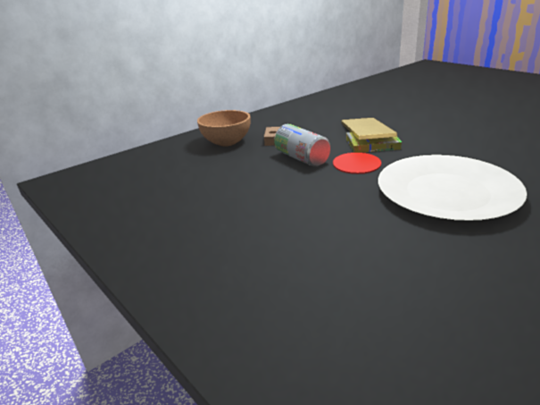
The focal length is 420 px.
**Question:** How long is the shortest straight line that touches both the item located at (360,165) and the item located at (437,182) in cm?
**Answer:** 3

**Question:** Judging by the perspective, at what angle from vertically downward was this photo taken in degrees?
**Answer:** 61

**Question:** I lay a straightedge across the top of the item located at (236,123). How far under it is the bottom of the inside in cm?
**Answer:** 6

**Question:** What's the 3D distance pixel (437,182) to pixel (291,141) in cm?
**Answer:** 31

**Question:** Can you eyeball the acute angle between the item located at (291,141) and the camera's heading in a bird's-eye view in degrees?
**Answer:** 33

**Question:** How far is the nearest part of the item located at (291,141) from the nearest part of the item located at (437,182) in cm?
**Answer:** 13

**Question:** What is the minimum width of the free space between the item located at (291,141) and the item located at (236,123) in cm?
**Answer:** 9

